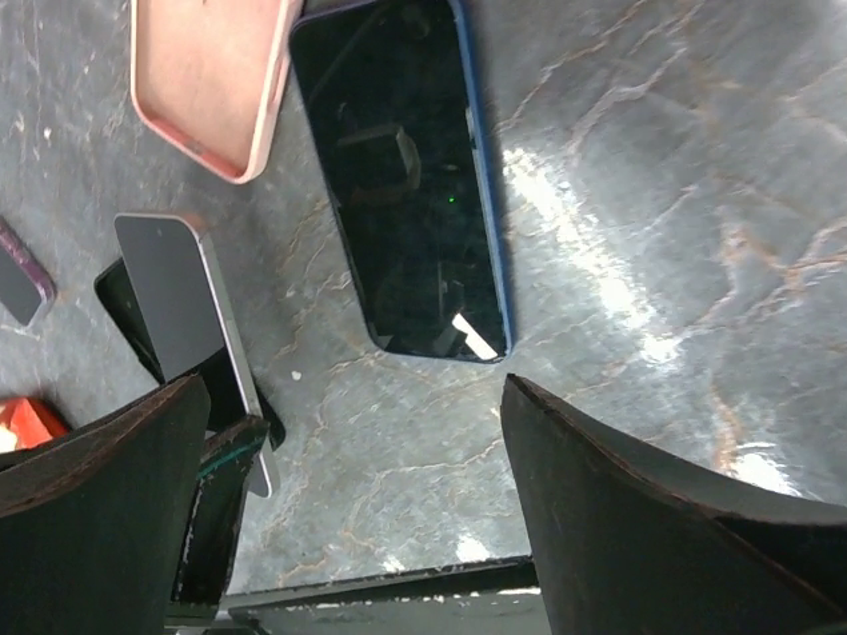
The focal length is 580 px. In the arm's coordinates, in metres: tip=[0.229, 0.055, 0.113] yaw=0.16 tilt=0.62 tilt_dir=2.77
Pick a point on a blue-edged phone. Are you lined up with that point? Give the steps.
Blue-edged phone: at (380, 50)
Going straight down, the gripper lands at: (485, 247)
Gap right in the image ≈ -0.045 m
Gap up in the image ≈ 0.065 m
Image right, in the arm's axes = (cos(yaw), sin(yaw)) = (cos(0.16), sin(0.16)) = (0.987, 0.159)
Image up, in the arm's axes = (-sin(yaw), cos(yaw)) = (-0.159, 0.987)
Move = gap right × image right + gap up × image up = -0.045 × (0.987, 0.159) + 0.065 × (-0.159, 0.987) = (-0.055, 0.057) m
Goal = tip + move = (0.229, 0.055) + (-0.055, 0.057) = (0.174, 0.112) m
Length of the move = √((-0.055)² + 0.057²) = 0.079 m
Lined up (within 0.02 m)? 0.079 ≥ 0.02, so no
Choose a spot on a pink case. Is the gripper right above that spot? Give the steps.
Pink case: at (207, 43)
Going straight down, the gripper lands at: (485, 247)
Gap right in the image ≈ -0.132 m
Gap up in the image ≈ 0.062 m
Image right, in the arm's axes = (cos(yaw), sin(yaw)) = (cos(0.16), sin(0.16)) = (0.987, 0.159)
Image up, in the arm's axes = (-sin(yaw), cos(yaw)) = (-0.159, 0.987)
Move = gap right × image right + gap up × image up = -0.132 × (0.987, 0.159) + 0.062 × (-0.159, 0.987) = (-0.140, 0.040) m
Goal = tip + move = (0.229, 0.055) + (-0.140, 0.040) = (0.089, 0.095) m
Length of the move = √((-0.140)² + 0.040²) = 0.146 m
Lined up (within 0.02 m)? 0.146 ≥ 0.02, so no
